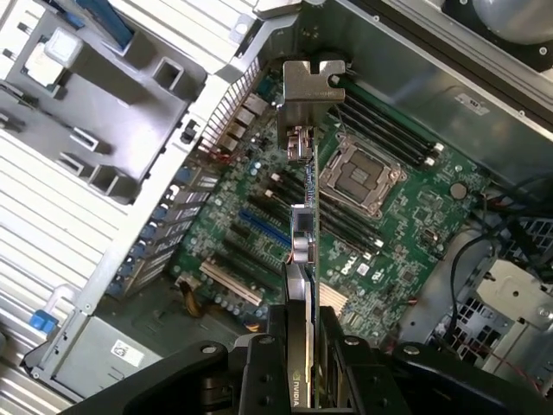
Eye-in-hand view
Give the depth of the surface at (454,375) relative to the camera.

101 mm.

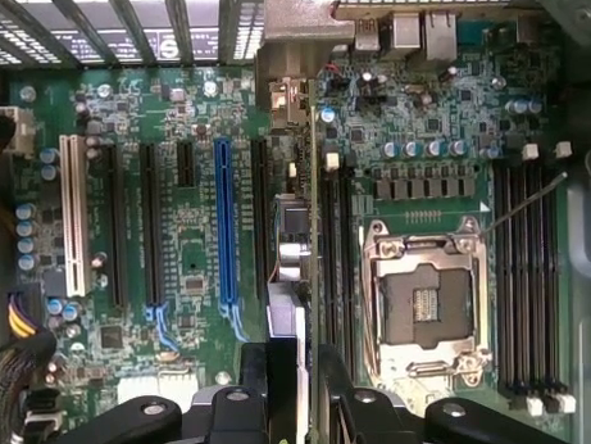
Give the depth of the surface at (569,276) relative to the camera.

317 mm.

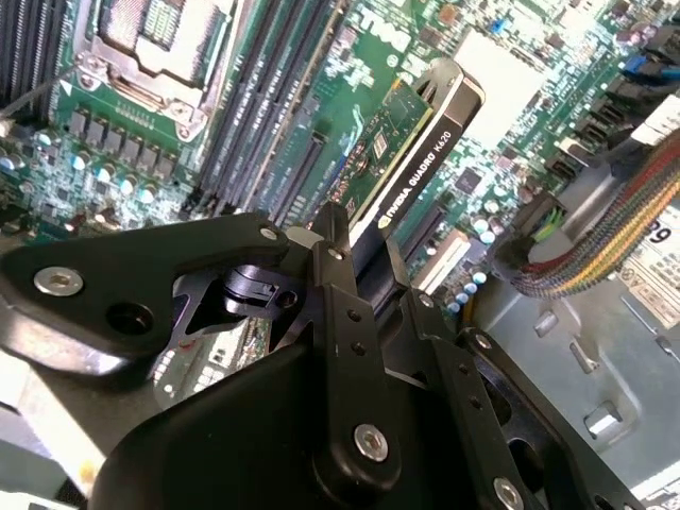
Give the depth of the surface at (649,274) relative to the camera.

175 mm.

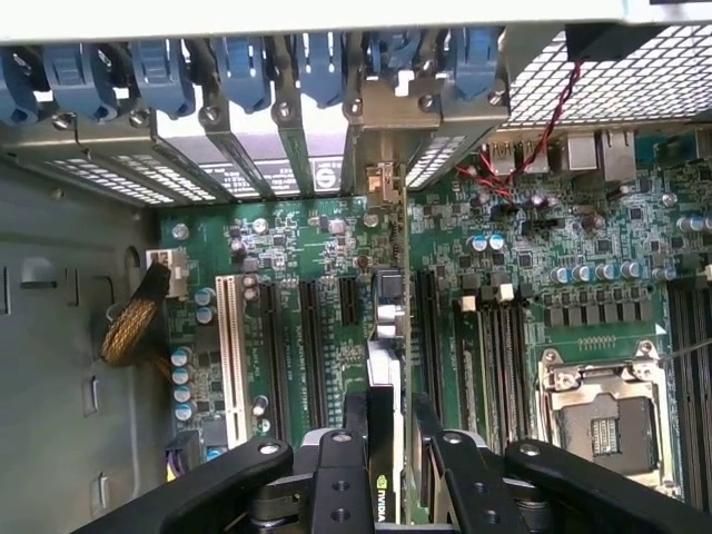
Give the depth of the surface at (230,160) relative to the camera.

154 mm.

